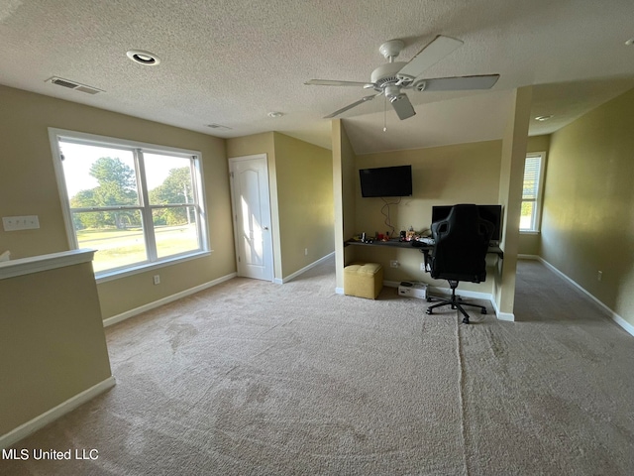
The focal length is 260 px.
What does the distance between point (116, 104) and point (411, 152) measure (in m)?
3.70

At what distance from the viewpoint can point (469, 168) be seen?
11.4 ft

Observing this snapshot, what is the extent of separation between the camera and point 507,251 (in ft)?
9.28

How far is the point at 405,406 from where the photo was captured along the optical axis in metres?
1.75

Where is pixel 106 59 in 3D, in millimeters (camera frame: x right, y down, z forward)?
(-1554, -1313, 1897)

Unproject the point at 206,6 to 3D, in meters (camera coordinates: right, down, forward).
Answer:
(-0.60, -1.25, 1.39)

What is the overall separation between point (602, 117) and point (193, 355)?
529 centimetres

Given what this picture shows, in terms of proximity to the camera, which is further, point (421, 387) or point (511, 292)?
point (511, 292)

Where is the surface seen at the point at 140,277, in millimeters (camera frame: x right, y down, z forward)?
(-2293, 507, 3334)

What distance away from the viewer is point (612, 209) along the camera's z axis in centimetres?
288

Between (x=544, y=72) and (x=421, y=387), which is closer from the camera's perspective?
(x=421, y=387)

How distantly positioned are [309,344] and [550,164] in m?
5.45

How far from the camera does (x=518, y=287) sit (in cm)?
385

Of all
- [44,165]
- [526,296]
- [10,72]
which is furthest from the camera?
[526,296]

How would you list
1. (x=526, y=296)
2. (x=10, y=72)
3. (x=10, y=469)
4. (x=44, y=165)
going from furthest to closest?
(x=526, y=296) > (x=44, y=165) > (x=10, y=72) > (x=10, y=469)

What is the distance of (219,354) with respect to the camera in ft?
7.86

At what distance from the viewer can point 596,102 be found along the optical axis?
3033 mm

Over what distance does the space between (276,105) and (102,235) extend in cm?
257

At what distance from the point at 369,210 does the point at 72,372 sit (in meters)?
3.71

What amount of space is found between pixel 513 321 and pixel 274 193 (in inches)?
140

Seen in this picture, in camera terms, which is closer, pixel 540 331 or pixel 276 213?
pixel 540 331

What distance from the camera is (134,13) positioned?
1433 millimetres

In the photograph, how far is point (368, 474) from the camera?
1.32 m
